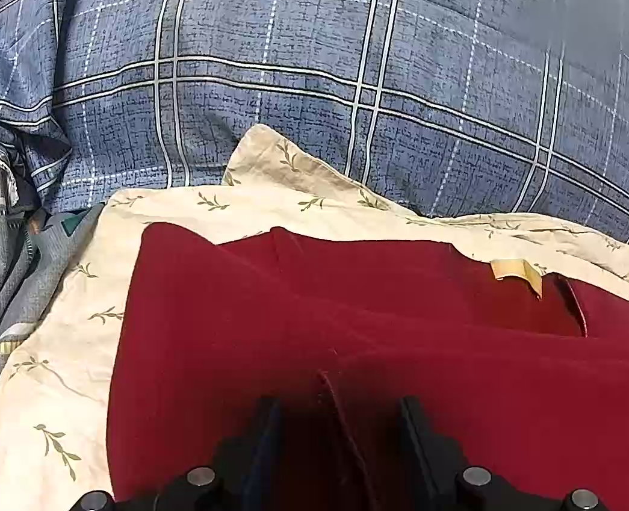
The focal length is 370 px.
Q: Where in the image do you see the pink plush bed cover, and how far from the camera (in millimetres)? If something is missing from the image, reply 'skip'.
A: skip
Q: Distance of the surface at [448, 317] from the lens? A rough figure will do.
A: About 176mm
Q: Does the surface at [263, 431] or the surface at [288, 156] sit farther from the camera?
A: The surface at [288, 156]
